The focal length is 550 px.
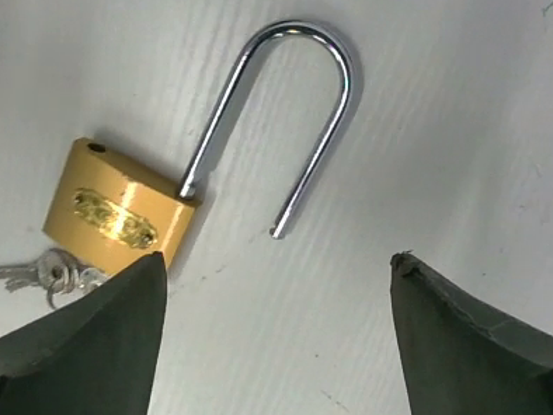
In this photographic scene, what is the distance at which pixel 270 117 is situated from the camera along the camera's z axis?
0.21m

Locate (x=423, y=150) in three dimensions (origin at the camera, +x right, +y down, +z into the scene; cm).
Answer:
(5.3, -2.1, 19.8)

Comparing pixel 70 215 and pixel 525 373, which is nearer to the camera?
pixel 525 373

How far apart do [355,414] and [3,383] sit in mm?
194

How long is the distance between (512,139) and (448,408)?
12.0 centimetres

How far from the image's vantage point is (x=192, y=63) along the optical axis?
8.26 inches

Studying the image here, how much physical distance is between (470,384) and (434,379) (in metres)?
0.02

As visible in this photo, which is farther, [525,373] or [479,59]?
[479,59]

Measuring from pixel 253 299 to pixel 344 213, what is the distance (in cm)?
5.5

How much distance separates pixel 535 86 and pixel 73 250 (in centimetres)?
18.7

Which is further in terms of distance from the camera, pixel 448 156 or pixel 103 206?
pixel 103 206

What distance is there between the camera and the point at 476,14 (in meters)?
0.18

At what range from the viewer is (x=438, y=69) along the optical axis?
0.619ft

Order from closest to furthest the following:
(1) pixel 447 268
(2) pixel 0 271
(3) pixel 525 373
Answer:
(3) pixel 525 373
(1) pixel 447 268
(2) pixel 0 271

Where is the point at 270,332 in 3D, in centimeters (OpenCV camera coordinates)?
(-0.3, 5.3, 23.4)

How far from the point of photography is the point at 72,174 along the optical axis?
22.0cm

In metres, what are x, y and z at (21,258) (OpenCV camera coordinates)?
(-0.119, 0.024, 0.256)

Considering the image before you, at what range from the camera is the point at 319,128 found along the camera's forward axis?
0.20 metres

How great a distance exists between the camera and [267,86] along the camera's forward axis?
8.08 inches

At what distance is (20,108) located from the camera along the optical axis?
0.23 meters

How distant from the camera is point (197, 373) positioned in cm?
24.9

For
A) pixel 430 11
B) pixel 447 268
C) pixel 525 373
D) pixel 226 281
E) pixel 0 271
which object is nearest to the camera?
pixel 525 373

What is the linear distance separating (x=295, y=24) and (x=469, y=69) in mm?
62
